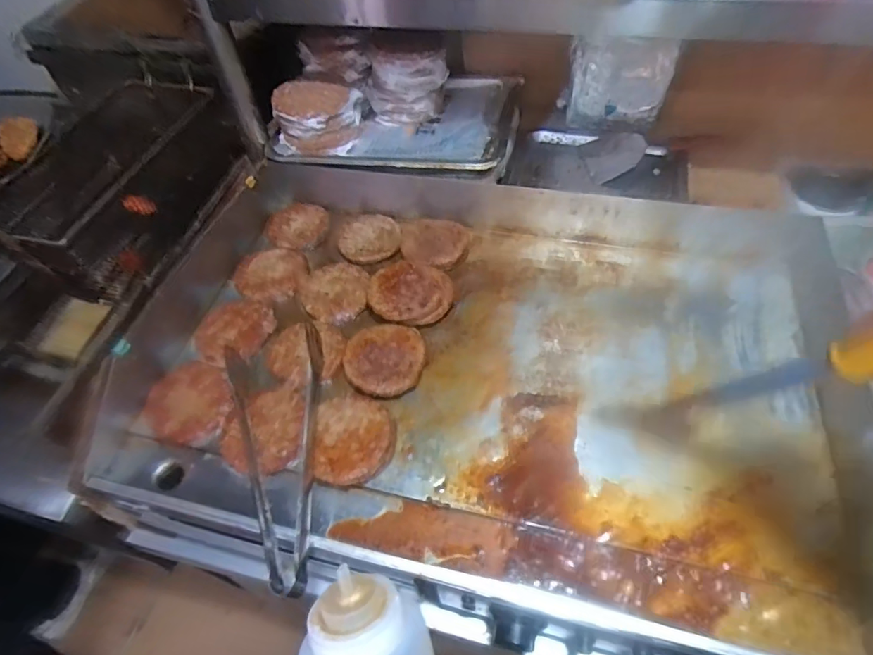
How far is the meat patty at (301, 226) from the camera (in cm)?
77.0
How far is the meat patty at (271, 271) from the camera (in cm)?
70.4
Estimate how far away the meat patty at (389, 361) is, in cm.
60.0
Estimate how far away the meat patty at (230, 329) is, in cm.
65.0
